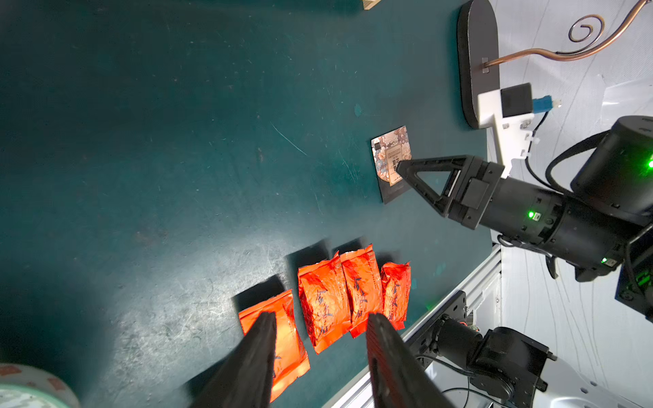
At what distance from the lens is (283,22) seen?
225 mm

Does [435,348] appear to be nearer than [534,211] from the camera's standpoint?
No

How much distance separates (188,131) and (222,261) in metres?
0.11

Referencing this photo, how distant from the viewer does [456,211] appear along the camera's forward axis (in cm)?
24.1

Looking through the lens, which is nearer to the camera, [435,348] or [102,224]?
[102,224]

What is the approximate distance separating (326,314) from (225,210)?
14.5 centimetres

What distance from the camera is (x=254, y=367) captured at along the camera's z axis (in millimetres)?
68

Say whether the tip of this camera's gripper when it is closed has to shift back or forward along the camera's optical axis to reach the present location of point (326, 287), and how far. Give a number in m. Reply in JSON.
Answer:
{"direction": "forward", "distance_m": 0.150}

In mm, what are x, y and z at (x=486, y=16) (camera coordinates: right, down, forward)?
(299, -309, 415)

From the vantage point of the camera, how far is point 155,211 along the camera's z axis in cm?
17.8

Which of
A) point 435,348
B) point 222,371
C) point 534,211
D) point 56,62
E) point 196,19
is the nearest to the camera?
point 222,371

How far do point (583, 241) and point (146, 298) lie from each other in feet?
1.21

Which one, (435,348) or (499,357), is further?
(435,348)

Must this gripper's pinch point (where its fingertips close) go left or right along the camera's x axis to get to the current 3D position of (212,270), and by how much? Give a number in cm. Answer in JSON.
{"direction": "left", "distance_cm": 9.9}

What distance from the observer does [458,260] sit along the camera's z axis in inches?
18.08

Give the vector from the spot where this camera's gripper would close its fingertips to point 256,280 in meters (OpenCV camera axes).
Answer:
(-0.066, 0.027, 0.133)

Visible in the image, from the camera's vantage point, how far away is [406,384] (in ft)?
0.20

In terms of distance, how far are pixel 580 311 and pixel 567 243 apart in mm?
475

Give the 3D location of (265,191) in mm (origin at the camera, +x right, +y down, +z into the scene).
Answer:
(-57, -6, 227)

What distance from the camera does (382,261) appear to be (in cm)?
33.0

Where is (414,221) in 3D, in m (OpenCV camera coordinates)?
(0.147, 0.036, 0.368)

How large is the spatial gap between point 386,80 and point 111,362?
0.39 metres

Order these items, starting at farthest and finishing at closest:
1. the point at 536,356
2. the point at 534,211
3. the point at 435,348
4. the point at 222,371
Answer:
1. the point at 435,348
2. the point at 536,356
3. the point at 534,211
4. the point at 222,371

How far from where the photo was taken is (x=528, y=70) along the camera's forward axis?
1.495 feet

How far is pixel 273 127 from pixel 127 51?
116mm

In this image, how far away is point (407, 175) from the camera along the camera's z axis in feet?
0.91

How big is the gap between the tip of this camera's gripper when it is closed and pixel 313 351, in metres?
0.22
